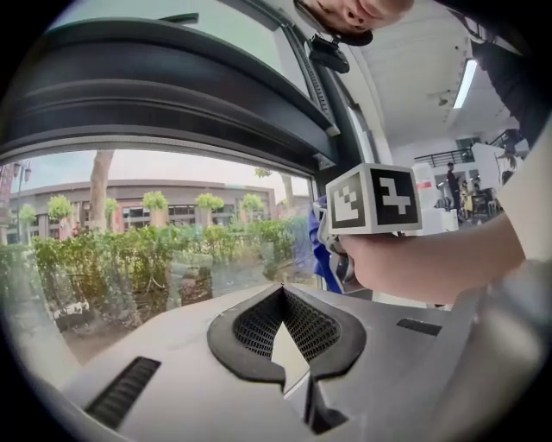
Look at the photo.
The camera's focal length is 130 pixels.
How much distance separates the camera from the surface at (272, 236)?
25.4 centimeters

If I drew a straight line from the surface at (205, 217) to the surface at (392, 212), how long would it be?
21.8 centimeters

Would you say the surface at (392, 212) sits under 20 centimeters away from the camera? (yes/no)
yes

